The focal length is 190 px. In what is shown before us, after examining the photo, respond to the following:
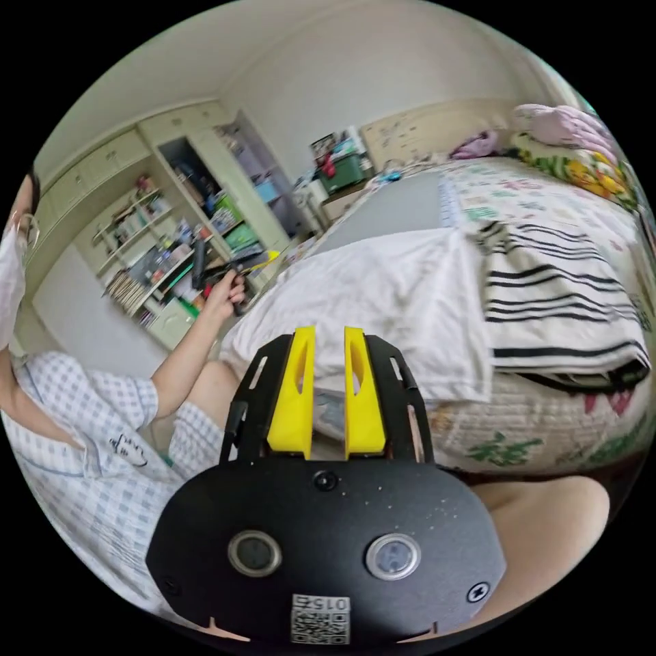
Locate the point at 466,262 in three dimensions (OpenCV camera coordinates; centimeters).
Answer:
(22.7, -11.5, 26.2)

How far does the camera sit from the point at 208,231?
1604 millimetres

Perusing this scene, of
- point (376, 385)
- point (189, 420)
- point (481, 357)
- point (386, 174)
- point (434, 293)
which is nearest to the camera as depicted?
point (376, 385)

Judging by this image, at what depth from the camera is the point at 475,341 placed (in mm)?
176

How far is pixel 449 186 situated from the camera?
1.867ft

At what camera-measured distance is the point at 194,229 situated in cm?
157.4

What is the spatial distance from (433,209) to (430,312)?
442mm

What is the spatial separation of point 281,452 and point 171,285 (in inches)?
82.22

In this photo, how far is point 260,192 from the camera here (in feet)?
6.579

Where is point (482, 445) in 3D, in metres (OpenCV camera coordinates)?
(0.191, 0.142, 0.169)

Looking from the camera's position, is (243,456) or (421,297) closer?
(243,456)

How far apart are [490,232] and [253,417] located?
428 mm

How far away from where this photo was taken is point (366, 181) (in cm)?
149.0

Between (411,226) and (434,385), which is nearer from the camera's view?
(434,385)

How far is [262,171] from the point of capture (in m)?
1.986

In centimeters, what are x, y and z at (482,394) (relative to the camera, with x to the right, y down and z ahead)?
(15.1, 6.2, 15.0)

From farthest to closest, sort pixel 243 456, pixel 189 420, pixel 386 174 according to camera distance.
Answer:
pixel 386 174
pixel 189 420
pixel 243 456

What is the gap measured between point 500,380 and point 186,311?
6.882 ft

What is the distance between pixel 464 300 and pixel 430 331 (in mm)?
69

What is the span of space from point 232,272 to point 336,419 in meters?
0.355

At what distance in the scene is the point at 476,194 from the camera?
0.421 meters

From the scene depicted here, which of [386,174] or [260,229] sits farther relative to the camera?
[260,229]

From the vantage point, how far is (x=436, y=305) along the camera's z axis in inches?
9.01
